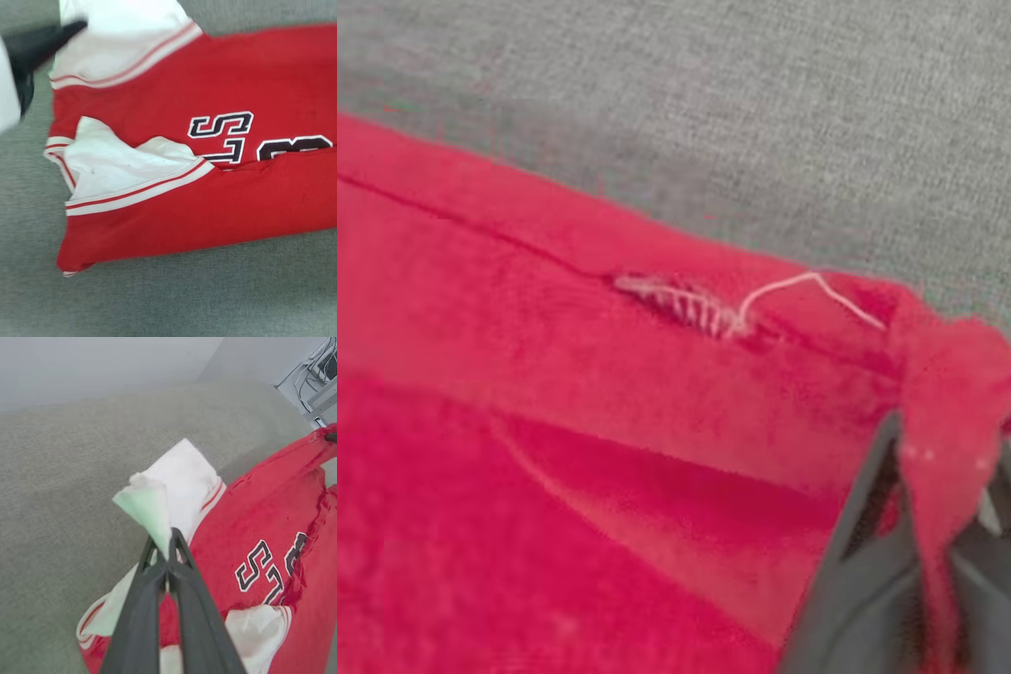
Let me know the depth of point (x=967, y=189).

Approximately 170 mm.

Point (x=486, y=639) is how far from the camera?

Approximately 169 mm.

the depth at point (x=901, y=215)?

Approximately 172 mm.

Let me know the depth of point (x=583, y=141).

Approximately 193 mm.

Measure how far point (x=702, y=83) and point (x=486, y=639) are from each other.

Approximately 120 mm.

